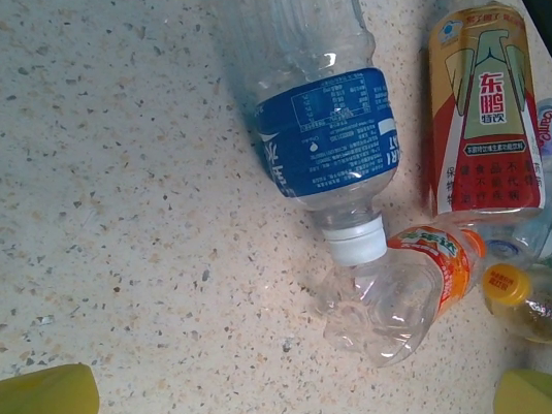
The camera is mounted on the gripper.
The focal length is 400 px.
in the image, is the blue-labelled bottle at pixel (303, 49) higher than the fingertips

yep

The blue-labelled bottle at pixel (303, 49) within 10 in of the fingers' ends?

yep

